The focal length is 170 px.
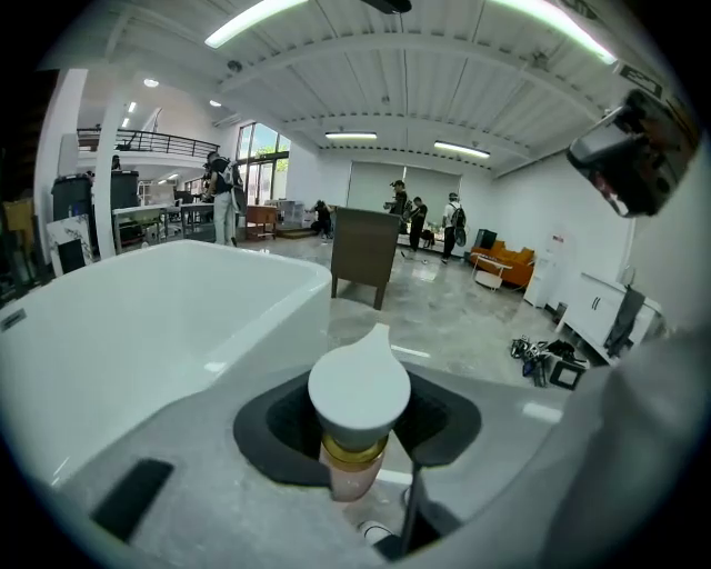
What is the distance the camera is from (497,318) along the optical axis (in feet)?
4.731

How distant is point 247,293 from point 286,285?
14.6 centimetres

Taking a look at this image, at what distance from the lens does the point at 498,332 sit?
1.191m

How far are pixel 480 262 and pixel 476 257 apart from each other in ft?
1.332

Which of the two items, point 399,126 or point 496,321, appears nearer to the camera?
point 496,321

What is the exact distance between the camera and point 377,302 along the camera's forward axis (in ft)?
4.394

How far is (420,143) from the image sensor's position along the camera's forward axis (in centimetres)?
337.5

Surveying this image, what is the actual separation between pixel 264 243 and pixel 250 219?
62.8 cm

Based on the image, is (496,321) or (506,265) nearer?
(496,321)

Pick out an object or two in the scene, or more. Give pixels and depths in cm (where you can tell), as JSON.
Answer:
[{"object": "dark desk", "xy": [363, 255], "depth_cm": 123.8}, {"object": "bottle", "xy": [359, 392]}]

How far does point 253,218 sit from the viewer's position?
3.009 m

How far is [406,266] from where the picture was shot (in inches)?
113.75

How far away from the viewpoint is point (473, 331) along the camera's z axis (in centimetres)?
118.8

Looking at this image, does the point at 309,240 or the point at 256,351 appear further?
the point at 309,240

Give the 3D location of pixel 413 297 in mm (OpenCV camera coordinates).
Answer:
(605, 187, 1684)

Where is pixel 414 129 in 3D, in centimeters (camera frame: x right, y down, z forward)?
(125.3, -318.3, 272.4)

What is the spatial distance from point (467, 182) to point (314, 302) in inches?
219.70

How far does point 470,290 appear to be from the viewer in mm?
2149
